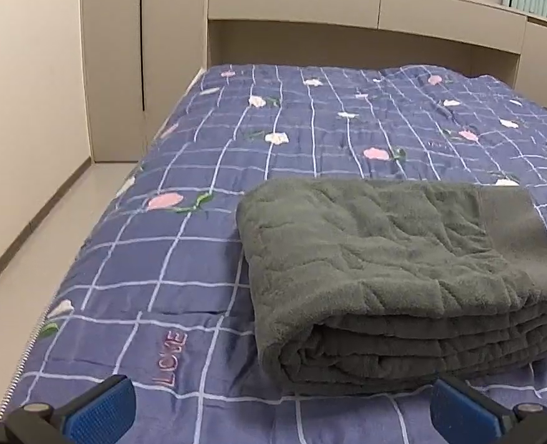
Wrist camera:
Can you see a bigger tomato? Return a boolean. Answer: false
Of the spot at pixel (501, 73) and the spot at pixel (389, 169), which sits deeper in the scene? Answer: the spot at pixel (501, 73)
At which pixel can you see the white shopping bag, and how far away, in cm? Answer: not in frame
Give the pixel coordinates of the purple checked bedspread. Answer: (186, 273)
